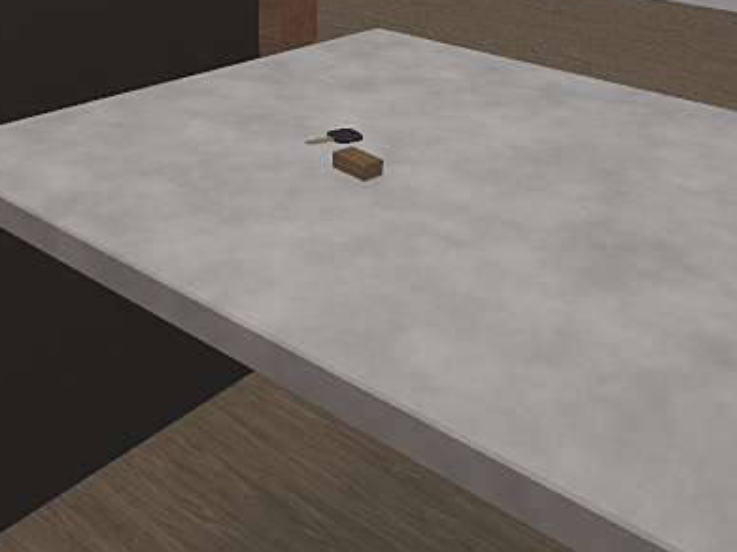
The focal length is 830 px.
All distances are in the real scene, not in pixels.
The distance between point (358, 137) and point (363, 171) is 88 millimetres.
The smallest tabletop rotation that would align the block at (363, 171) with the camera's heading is 45°.
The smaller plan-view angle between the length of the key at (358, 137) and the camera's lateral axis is 33°.
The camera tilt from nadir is 60°.
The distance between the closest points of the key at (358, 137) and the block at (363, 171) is 38 millimetres.
